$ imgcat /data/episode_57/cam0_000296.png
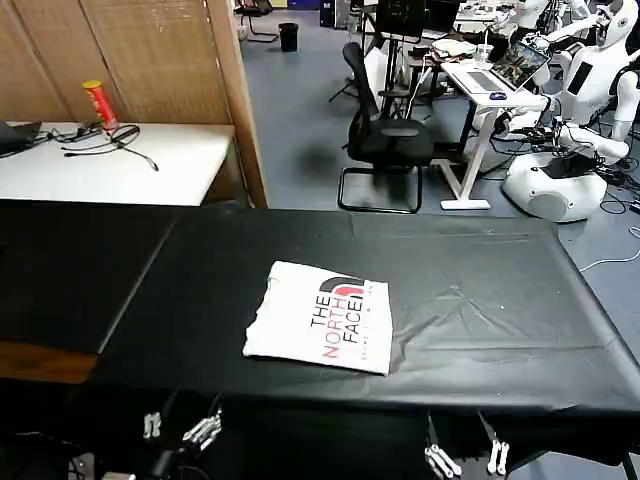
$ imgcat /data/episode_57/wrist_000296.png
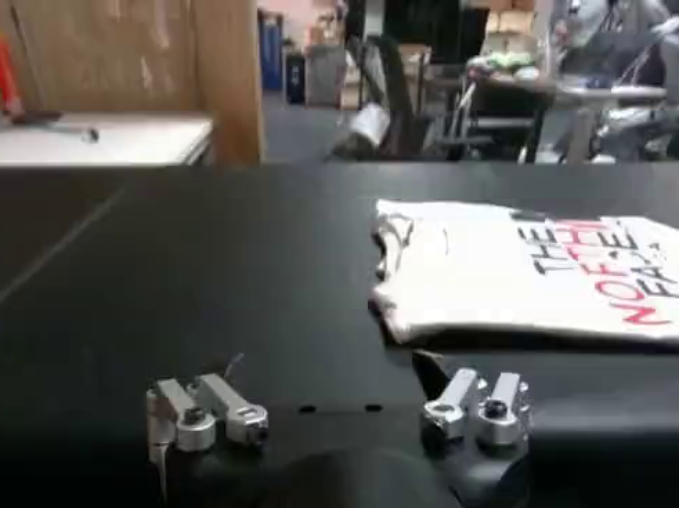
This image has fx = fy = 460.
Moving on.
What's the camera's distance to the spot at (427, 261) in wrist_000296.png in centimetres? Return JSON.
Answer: {"value_cm": 41.4}
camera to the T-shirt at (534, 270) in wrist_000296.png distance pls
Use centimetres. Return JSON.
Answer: {"value_cm": 40.4}
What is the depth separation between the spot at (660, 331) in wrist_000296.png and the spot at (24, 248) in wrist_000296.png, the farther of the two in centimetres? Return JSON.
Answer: {"value_cm": 13.6}
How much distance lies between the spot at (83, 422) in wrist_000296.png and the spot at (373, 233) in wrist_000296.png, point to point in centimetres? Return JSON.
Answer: {"value_cm": 33.9}
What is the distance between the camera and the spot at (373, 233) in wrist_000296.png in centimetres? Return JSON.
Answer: {"value_cm": 51.2}
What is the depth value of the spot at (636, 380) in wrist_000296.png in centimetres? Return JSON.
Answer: {"value_cm": 31.0}
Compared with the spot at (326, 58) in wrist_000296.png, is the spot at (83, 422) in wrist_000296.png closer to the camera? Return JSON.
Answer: {"value": true}
